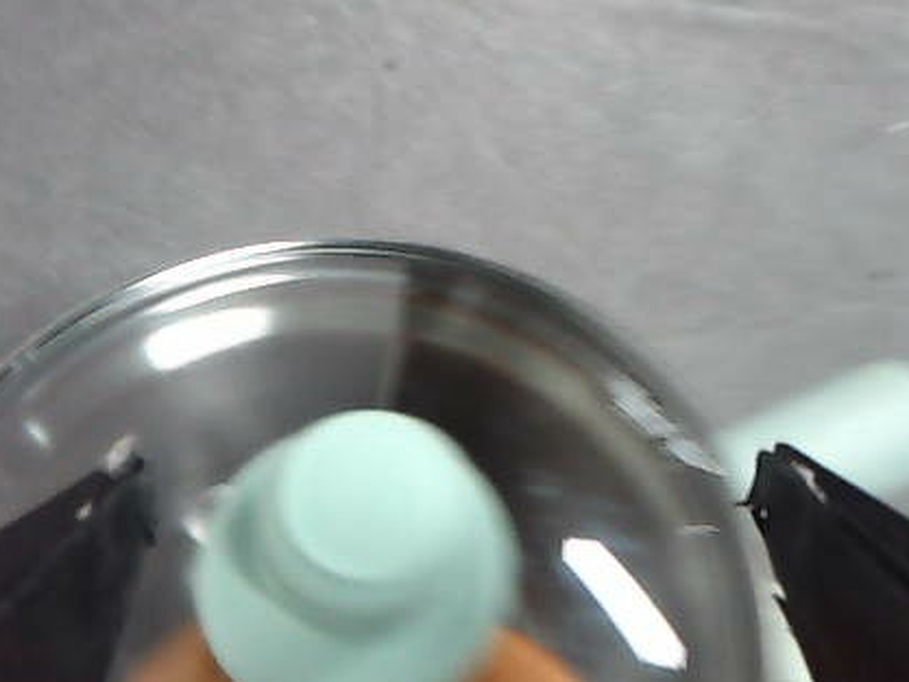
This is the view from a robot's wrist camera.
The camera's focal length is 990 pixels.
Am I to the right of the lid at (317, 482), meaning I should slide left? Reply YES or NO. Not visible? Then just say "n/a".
YES

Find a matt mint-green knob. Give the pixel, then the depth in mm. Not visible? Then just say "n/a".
(360, 567), 136 mm

